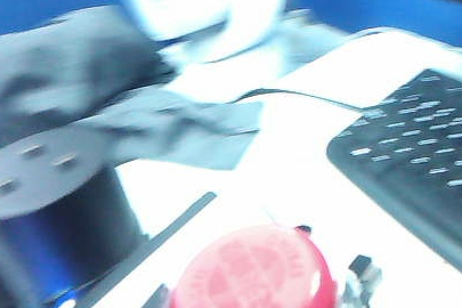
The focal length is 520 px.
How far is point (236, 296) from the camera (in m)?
0.092
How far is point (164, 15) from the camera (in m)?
0.604
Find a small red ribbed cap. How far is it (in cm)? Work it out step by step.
Pixel: (252, 296)
Edges: (172, 293), (335, 293)
Apparent size = 335 - 172 = 163 px
Real size: about 2.9 cm
Distance = focal length * real size / apparent size = 520 * 2.9 / 163 = 9.3 cm
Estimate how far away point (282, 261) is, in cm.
9.8
